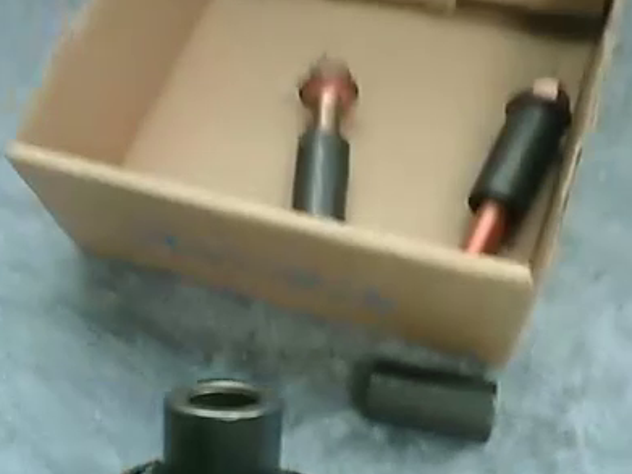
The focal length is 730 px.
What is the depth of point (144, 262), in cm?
24.4
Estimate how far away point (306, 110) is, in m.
0.264
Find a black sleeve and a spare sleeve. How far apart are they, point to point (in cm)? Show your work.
Black sleeve: pixel (222, 427), depth ≈ 10.3 cm
Spare sleeve: pixel (427, 398), depth ≈ 20.1 cm
Difference in the image plane ≈ 5.1 cm
Depth difference = 20.1 - 10.3 = 9.8 cm
Distance = sqrt(difference in the image plane^2 + depth difference^2) = sqrt(5.1^2 + 9.8^2) = 11.0 cm
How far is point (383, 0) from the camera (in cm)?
27.6
